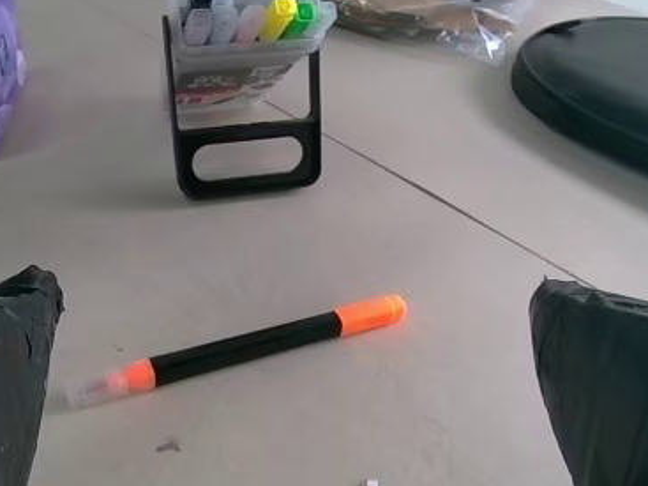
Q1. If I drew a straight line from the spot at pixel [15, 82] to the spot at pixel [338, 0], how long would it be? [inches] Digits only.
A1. 9.6

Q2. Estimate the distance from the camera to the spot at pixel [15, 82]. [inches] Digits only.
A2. 15.4

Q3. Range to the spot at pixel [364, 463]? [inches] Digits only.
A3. 9.3

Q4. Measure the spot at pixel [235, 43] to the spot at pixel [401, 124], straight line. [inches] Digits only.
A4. 5.6

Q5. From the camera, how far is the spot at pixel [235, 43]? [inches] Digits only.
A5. 11.9

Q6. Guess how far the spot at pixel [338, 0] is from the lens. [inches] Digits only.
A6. 20.3

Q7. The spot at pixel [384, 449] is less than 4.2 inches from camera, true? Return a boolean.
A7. false

